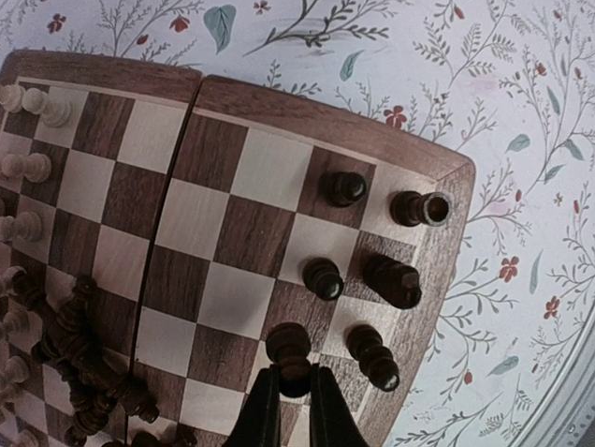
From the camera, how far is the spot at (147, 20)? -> About 0.153 m.
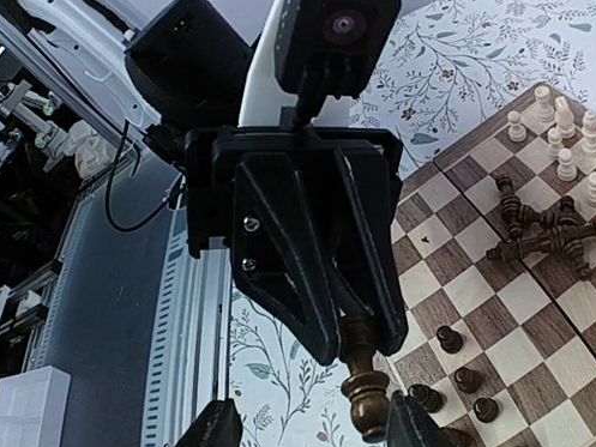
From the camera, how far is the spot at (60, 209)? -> About 3.186 m.
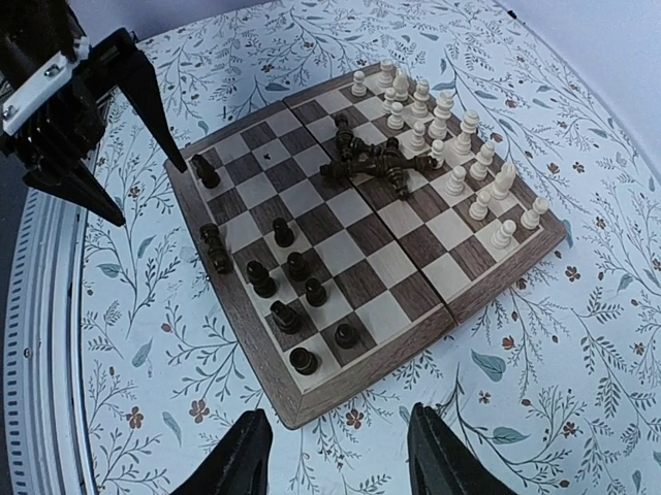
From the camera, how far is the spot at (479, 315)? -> About 0.269 m.
